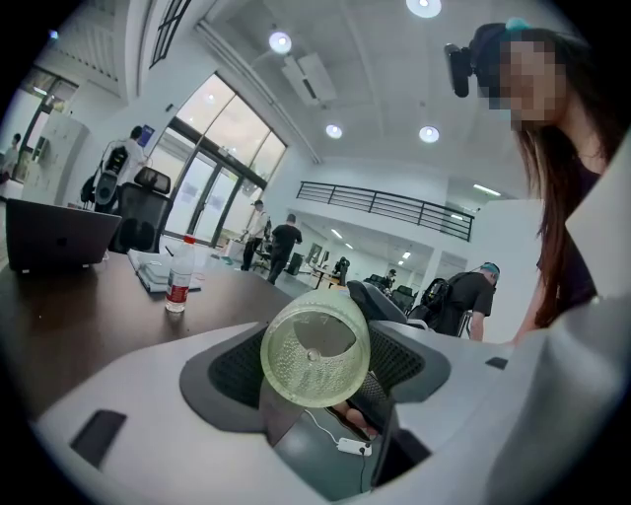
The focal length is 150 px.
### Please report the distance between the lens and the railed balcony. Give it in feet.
Close to 13.7 feet.

